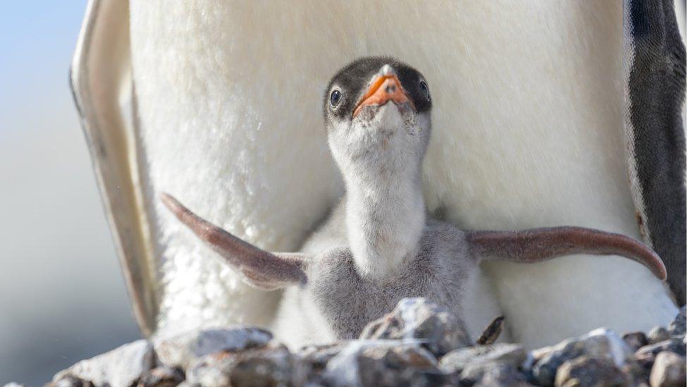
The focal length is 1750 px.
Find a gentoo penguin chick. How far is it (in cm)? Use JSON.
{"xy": [387, 220], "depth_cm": 83.6}
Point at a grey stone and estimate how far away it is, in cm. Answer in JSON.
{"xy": [209, 343], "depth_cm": 67.7}
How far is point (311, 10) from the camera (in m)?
0.910
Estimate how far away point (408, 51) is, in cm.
90.5
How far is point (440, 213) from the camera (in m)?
0.927
